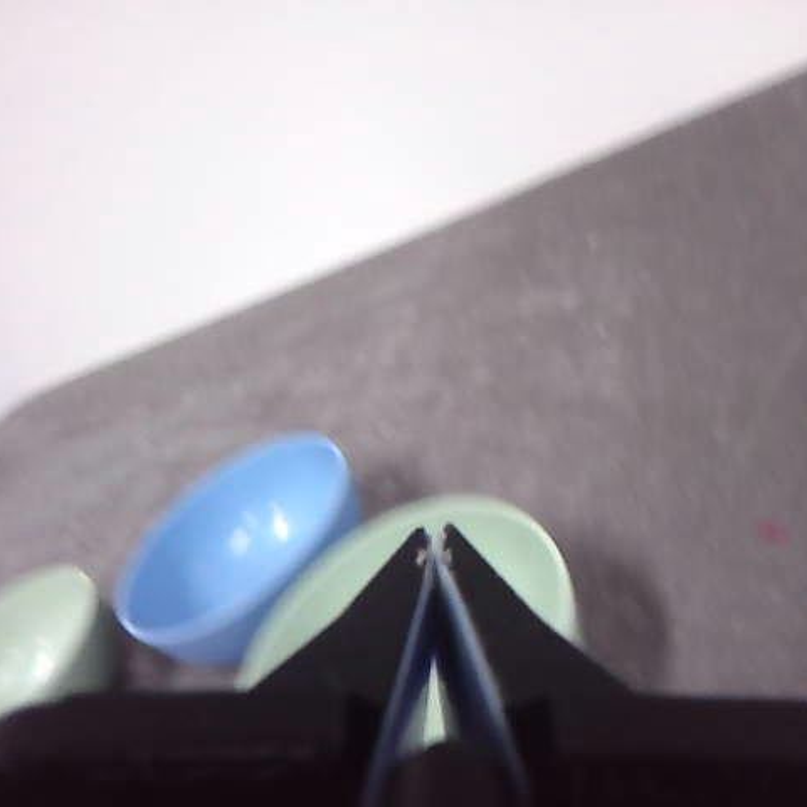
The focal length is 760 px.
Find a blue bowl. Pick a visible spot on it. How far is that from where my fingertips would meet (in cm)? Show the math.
Where the fingertips would meet: pixel (434, 547), depth ≈ 13.4 cm
Blue bowl: pixel (239, 545), depth ≈ 46.0 cm
Ahead = object depth − fingertip depth = 46.0 − 13.4 = 32.6 cm
Right of the fingertips ≈ -11.9 cm
Down from the fingertips ≈ 6.2 cm
Total distance = √(ahead² + right² + down²) = √(32.6² + (-11.9)² + 6.2²) = 35.3 cm
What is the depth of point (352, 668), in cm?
8.4
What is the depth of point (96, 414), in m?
0.861
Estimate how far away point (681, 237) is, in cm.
53.6
